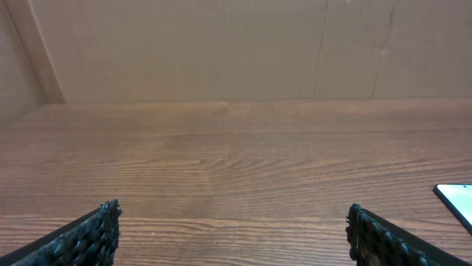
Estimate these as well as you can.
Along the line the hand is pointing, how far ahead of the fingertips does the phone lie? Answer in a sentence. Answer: Along where the gripper points, the separation between its tips and the phone is 173mm.
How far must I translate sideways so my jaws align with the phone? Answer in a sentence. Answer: Lining my fingers up with the phone takes a sideways move of 282mm right.
